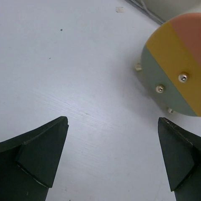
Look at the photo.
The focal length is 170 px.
Would a move to the left bring the gripper in line with the drawer fronts at (188, 67)?
No.
What is the distance between the camera and the drawer fronts at (188, 67)? (in cm)
32.5
